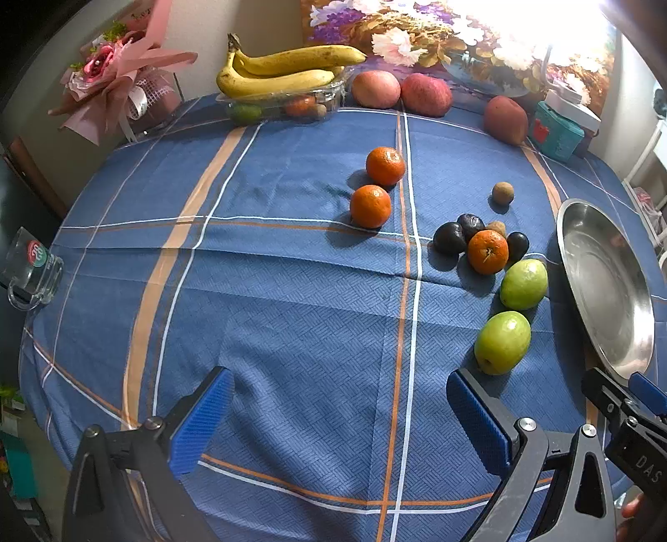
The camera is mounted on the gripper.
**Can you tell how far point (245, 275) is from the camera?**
19.9 centimeters

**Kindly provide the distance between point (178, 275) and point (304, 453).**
18.3 centimeters

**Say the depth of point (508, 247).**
19.0 centimeters

